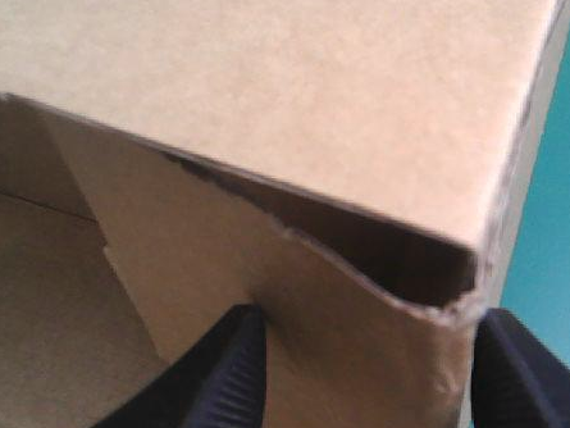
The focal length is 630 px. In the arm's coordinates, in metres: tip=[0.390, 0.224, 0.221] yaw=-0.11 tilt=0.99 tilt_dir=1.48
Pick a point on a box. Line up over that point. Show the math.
Box: at (282, 109)
Spot straight below the gripper: (369, 351)
Error right in the picture ≈ -0.014 m
Error up in the picture ≈ 0.024 m
Picture right, in the arm's axes = (cos(yaw), sin(yaw)) = (cos(-0.11), sin(-0.11)) = (0.994, -0.110)
Picture up, in the arm's axes = (-sin(yaw), cos(yaw)) = (0.110, 0.994)
Move = error right × picture right + error up × picture up = -0.014 × (0.994, -0.110) + 0.024 × (0.110, 0.994) = (-0.011, 0.025) m
Target = tip + move = (0.390, 0.224) + (-0.011, 0.025) = (0.379, 0.249) m
Distance to move = √((-0.011)² + 0.025²) = 0.027 m
Lined up before moving (within 0.02 m)? 0.027 ≥ 0.02, so no
